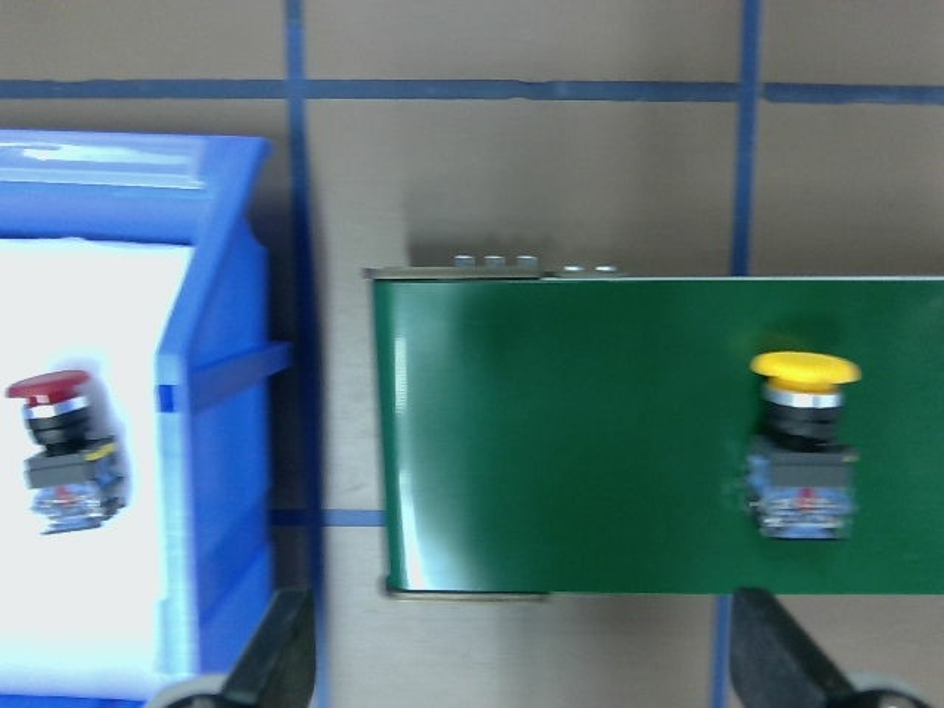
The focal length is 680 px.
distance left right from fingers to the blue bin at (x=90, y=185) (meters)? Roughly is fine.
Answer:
left 0.19
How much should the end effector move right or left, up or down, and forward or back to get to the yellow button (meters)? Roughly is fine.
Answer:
right 0.13; up 0.04; forward 0.14
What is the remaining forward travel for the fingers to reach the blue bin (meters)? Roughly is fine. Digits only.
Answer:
0.17
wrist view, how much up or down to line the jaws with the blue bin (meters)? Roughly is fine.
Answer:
up 0.12
